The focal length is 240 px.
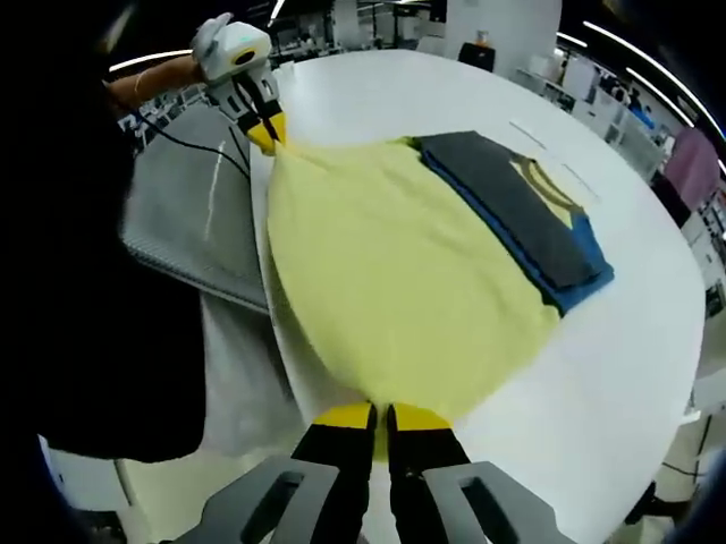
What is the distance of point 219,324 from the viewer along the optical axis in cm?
19.9

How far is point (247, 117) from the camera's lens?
19.6cm

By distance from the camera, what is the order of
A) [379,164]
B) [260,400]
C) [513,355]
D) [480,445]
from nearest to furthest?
1. [480,445]
2. [513,355]
3. [260,400]
4. [379,164]

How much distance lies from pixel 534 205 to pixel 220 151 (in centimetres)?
50.0

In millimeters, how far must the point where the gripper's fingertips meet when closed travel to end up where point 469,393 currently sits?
78

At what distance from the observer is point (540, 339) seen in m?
0.187

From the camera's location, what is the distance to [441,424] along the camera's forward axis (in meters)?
0.087

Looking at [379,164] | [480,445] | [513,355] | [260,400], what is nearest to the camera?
[480,445]

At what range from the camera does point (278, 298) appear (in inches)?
8.70

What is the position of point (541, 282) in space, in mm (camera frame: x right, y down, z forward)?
(172, -9, 209)

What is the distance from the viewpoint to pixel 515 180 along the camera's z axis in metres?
0.279

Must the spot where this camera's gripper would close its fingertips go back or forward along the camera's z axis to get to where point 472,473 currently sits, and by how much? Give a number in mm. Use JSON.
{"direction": "back", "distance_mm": 76}

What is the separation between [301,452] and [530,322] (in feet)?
0.694

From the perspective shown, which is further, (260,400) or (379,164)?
(379,164)

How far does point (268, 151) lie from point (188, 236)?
5.76 inches

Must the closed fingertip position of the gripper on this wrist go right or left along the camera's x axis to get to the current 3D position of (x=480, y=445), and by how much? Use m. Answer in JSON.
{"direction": "right", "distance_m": 0.074}

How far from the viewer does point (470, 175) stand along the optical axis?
27.9 centimetres

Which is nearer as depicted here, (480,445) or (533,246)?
(480,445)

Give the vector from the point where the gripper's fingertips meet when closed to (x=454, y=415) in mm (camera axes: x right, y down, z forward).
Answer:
(49, 40, 35)

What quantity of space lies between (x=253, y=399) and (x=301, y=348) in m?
0.087

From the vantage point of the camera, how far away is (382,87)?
50.2cm

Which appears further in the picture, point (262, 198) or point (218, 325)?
point (262, 198)

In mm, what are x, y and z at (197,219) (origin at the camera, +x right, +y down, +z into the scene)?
(-195, -79, 202)

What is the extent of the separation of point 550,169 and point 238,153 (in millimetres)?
592

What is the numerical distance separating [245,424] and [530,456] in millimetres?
271

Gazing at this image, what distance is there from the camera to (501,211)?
0.818 ft

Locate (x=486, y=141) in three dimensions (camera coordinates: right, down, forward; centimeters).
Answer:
(19.4, -26.7, 33.3)
